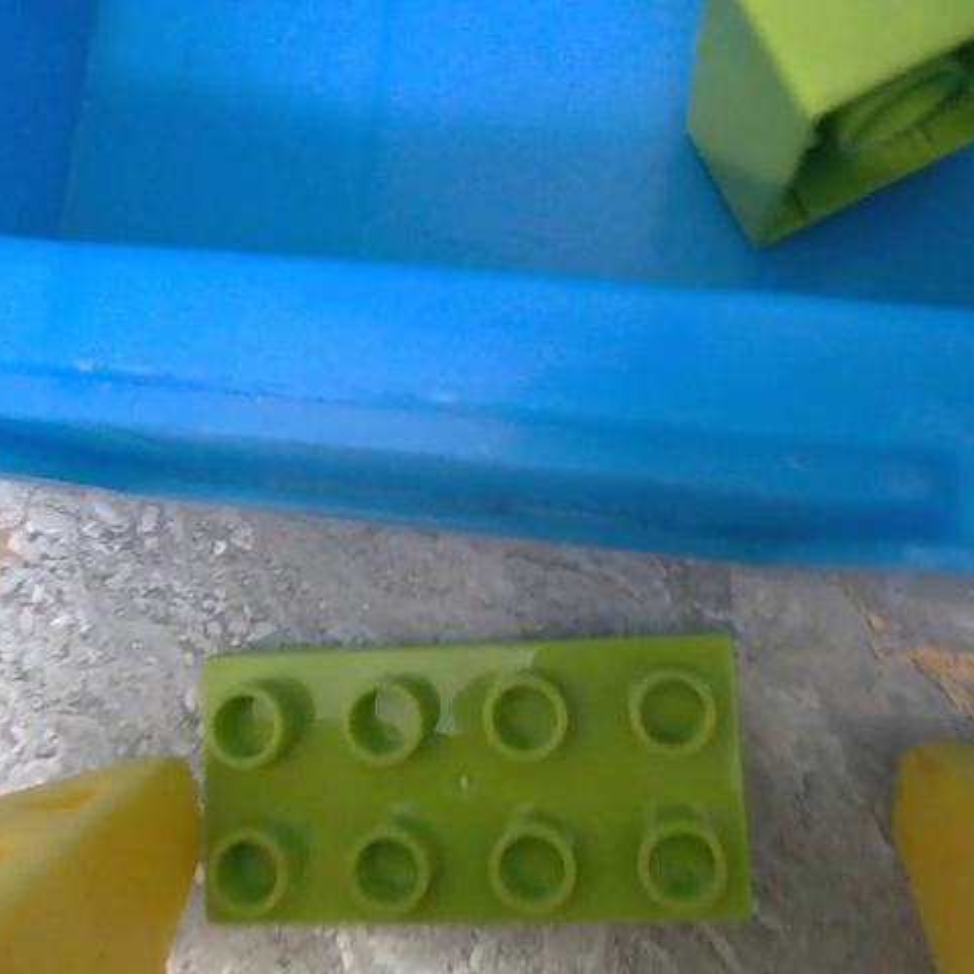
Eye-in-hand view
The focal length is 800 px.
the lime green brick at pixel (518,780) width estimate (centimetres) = 3.0
